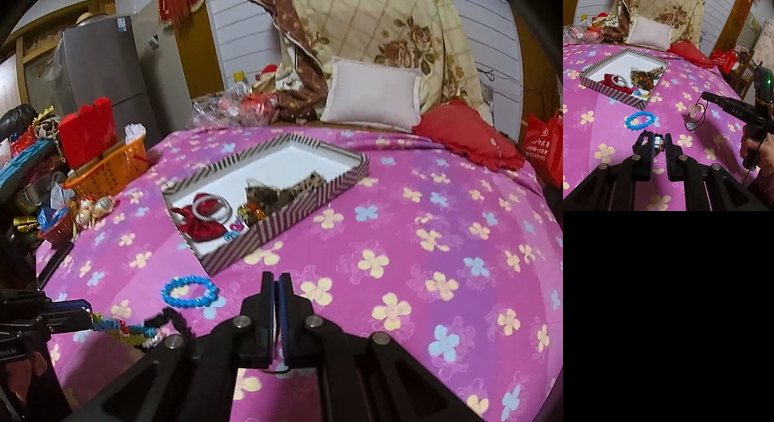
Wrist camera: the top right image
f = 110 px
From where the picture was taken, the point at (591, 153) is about 0.146 m away.
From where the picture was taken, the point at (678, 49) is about 0.821 m away.
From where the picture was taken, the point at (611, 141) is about 0.183 m away.
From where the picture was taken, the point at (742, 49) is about 0.989 m away.
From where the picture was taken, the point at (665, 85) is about 0.394 m away.
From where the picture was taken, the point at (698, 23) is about 0.841 m away.
